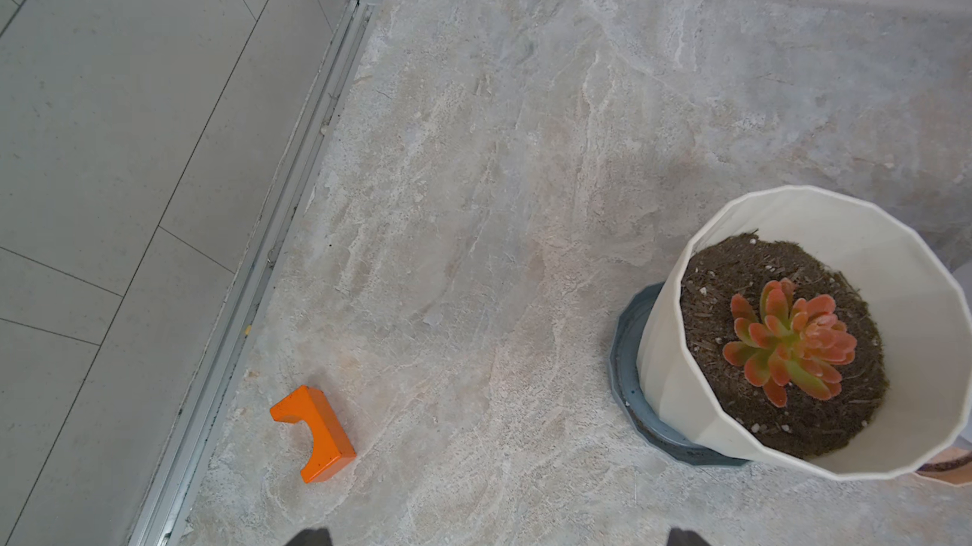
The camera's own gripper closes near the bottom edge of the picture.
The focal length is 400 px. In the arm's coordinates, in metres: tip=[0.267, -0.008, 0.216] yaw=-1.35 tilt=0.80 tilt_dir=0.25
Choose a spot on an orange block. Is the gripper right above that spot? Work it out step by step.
Orange block: pixel (319, 428)
Spot straight below the gripper: (509, 488)
Offset right in the image ≈ -0.135 m
Offset up in the image ≈ 0.039 m
Image right, in the arm's axes = (cos(yaw), sin(yaw)) = (cos(-1.35), sin(-1.35)) = (0.219, -0.976)
Image up, in the arm's axes = (-sin(yaw), cos(yaw)) = (0.976, 0.219)
Move = offset right × image right + offset up × image up = -0.135 × (0.219, -0.976) + 0.039 × (0.976, 0.219) = (0.008, 0.140) m
Target = tip + move = (0.267, -0.008) + (0.008, 0.140) = (0.275, 0.132) m
Distance to move = √(0.008² + 0.140²) = 0.140 m
Lined up (within 0.02 m)? 0.140 ≥ 0.02, so no
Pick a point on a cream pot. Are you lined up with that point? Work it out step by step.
Cream pot: pixel (911, 287)
Spot straight below the gripper: (509, 488)
Offset right in the image ≈ 0.210 m
Offset up in the image ≈ 0.097 m
Image right, in the arm's axes = (cos(yaw), sin(yaw)) = (cos(-1.35), sin(-1.35)) = (0.219, -0.976)
Image up, in the arm's axes = (-sin(yaw), cos(yaw)) = (0.976, 0.219)
Move = offset right × image right + offset up × image up = 0.210 × (0.219, -0.976) + 0.097 × (0.976, 0.219) = (0.141, -0.184) m
Target = tip + move = (0.267, -0.008) + (0.141, -0.184) = (0.408, -0.192) m
Distance to move = √(0.141² + (-0.184)²) = 0.232 m
Lined up (within 0.02 m)? 0.232 ≥ 0.02, so no
